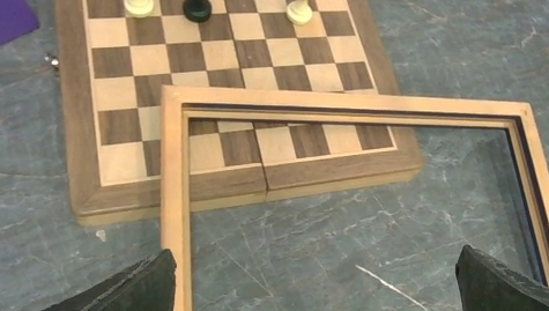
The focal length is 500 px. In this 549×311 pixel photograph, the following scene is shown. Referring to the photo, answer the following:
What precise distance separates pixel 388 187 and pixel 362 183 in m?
0.03

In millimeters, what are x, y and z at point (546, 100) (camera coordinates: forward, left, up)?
(525, -296, 61)

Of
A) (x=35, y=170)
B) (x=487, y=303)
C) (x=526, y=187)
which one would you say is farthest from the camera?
(x=526, y=187)

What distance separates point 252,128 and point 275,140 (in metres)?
0.02

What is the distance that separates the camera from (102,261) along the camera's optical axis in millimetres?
377

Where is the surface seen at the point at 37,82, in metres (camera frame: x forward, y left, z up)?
(0.441, 0.195, 0.059)

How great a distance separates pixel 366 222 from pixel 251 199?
0.332ft

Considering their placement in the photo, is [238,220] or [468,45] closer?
[238,220]

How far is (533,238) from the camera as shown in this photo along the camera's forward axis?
0.42 metres

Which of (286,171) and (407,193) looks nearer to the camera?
(286,171)

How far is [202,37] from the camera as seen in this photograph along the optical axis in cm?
45.7

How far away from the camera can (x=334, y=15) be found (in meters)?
0.49

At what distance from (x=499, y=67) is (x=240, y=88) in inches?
11.85

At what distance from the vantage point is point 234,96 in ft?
1.35

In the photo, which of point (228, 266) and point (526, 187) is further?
point (526, 187)

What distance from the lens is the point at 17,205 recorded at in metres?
0.39

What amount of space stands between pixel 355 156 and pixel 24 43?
0.30 meters

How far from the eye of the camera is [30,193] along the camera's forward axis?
39.5cm

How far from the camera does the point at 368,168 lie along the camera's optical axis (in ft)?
1.39

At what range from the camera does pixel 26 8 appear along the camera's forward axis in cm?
44.5

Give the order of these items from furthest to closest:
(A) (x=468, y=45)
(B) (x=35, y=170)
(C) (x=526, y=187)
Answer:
(A) (x=468, y=45)
(C) (x=526, y=187)
(B) (x=35, y=170)

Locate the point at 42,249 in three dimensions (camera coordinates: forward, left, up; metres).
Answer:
(0.376, 0.168, -0.069)

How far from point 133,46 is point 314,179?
0.620 feet
